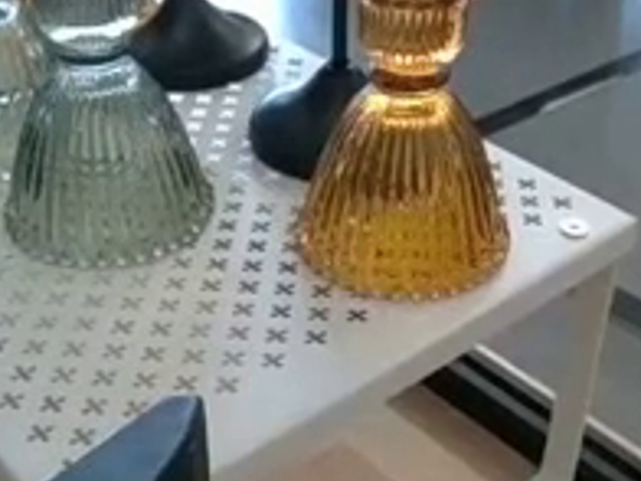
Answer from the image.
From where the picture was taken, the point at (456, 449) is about 46.1 centimeters away.
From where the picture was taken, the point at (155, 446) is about 9.0 centimeters away.
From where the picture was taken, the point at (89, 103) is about 33.5 centimeters away.
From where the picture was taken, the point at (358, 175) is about 32.9 centimeters away.
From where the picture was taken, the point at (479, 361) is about 48.3 centimeters away.
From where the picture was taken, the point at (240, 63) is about 45.2 centimeters away.
